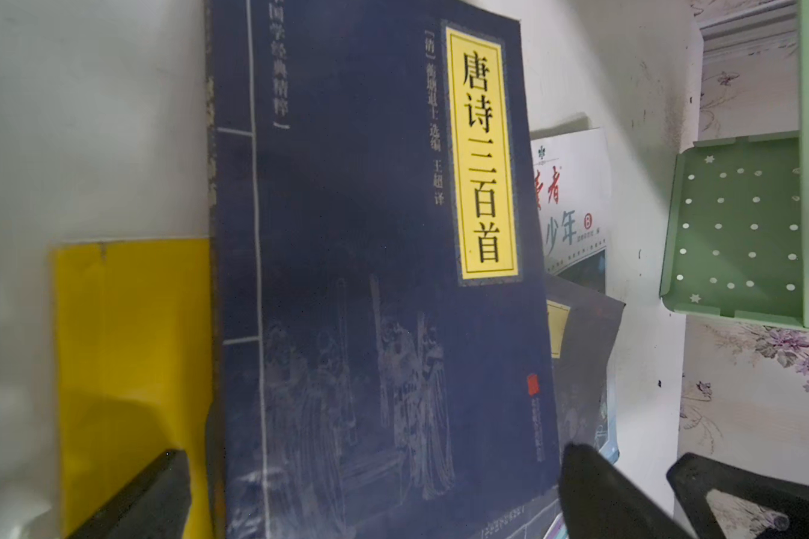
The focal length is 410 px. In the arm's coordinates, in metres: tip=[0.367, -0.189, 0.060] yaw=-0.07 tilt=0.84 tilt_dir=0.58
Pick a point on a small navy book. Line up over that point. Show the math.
Small navy book: pixel (372, 232)
Going straight down, the gripper lands at: (328, 443)
Error right in the image ≈ 0.020 m
Error up in the image ≈ 0.053 m
Image right, in the arm's axes = (cos(yaw), sin(yaw)) = (cos(-0.07), sin(-0.07)) = (0.998, -0.070)
Image up, in the arm's axes = (-sin(yaw), cos(yaw)) = (0.070, 0.998)
Move = error right × image right + error up × image up = 0.020 × (0.998, -0.070) + 0.053 × (0.070, 0.998) = (0.024, 0.051) m
New position = tip + move = (0.367, -0.189) + (0.024, 0.051) = (0.391, -0.138) m
Length of the move = √(0.024² + 0.051²) = 0.056 m
Lined up already (within 0.02 m)? 0.056 ≥ 0.02, so no
